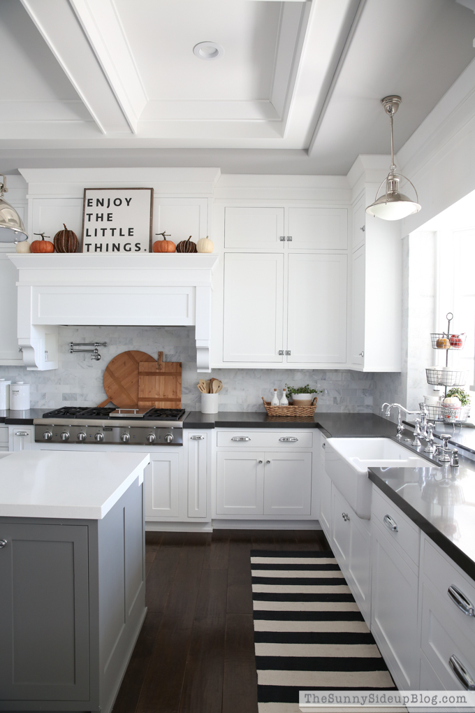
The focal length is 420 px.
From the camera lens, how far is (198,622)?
2283 mm

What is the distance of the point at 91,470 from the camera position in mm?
1925

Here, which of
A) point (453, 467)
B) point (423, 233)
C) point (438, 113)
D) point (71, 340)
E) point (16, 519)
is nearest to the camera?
point (16, 519)

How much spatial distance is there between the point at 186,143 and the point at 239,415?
217cm

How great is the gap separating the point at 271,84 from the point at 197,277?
1.41 metres

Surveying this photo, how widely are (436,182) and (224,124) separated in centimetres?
144

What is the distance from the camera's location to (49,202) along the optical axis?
354 cm

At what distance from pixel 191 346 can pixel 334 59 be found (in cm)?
240

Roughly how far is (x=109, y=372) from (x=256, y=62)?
2668 mm

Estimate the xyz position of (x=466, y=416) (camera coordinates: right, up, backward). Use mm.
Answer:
(1427, -372, -2631)

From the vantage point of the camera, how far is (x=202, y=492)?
333 cm

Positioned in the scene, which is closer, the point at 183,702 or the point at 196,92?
the point at 183,702

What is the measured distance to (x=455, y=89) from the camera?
2266 millimetres

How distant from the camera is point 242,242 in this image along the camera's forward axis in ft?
11.8

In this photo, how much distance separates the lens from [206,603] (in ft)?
8.05

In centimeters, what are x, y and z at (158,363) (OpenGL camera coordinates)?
(-71, -7, -383)

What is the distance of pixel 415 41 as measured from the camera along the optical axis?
1.97 meters

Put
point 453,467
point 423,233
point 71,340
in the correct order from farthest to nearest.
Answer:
point 71,340 → point 423,233 → point 453,467

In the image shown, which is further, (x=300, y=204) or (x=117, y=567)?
(x=300, y=204)

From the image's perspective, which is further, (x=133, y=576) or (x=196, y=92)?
(x=196, y=92)

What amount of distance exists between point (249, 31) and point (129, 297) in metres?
1.96

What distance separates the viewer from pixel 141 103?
2.77m

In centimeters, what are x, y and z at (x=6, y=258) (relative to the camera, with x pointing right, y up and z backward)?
(-200, 84, -365)
